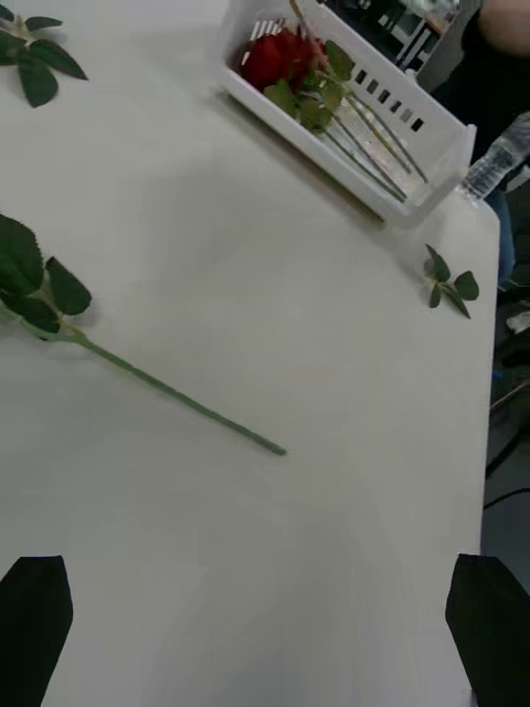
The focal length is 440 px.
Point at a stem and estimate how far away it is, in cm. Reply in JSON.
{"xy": [82, 339], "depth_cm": 28.8}
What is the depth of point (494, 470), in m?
1.637
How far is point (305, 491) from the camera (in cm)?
32.9
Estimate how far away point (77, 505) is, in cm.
25.0
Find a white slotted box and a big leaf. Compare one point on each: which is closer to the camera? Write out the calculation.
White slotted box: pixel (403, 112), depth ≈ 73.5 cm
Big leaf: pixel (66, 291), depth ≈ 29.4 cm
Compare the depths: 29.4 < 73.5
Answer: big leaf
